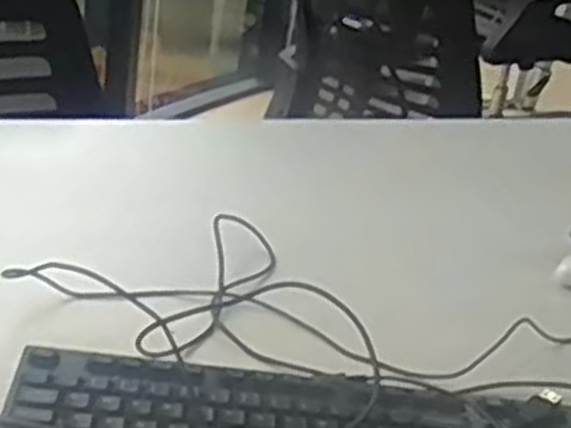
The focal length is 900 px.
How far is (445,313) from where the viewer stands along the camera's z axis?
0.930m

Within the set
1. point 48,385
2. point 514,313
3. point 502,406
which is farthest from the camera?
point 514,313

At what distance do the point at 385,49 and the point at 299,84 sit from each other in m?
0.254

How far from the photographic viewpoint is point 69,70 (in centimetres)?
121.2

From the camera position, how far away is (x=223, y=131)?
3.541ft

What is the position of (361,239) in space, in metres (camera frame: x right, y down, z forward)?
(0.081, 0.028, 0.995)

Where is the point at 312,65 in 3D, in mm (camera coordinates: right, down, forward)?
(51, -302, 1866)

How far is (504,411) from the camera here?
590 millimetres

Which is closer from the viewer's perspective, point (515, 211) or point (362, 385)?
point (362, 385)

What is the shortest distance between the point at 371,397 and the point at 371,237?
413mm

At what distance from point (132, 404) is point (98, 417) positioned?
0.94 inches

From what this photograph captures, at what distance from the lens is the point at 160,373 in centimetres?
56.6

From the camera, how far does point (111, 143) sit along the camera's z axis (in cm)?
100.6

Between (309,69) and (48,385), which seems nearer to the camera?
(48,385)

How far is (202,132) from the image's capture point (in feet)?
3.532

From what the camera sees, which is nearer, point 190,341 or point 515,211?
point 190,341

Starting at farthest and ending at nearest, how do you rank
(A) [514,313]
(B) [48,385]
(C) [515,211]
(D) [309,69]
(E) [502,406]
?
(D) [309,69], (C) [515,211], (A) [514,313], (E) [502,406], (B) [48,385]

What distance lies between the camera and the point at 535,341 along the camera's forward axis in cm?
71.4

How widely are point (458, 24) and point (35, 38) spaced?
753 millimetres

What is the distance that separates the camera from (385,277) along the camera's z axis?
973 millimetres

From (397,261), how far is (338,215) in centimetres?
10.0

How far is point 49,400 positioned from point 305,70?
4.697 feet

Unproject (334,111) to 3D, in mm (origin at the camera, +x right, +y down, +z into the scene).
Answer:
(98, -209, 1883)
